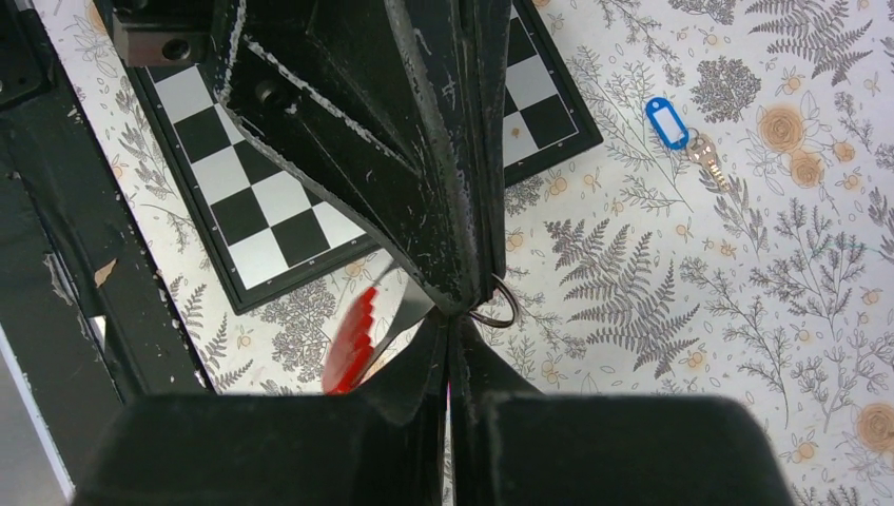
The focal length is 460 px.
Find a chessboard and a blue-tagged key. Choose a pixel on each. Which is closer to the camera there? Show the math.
Chessboard: pixel (280, 239), depth ≈ 34.8 cm
Blue-tagged key: pixel (665, 121), depth ≈ 38.4 cm
Compare the depths: 34.8 < 38.4
Answer: chessboard
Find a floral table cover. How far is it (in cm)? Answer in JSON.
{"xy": [697, 289], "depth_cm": 37.8}
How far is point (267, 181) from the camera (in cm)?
35.1
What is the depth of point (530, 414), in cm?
3.2
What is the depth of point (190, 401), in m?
0.034
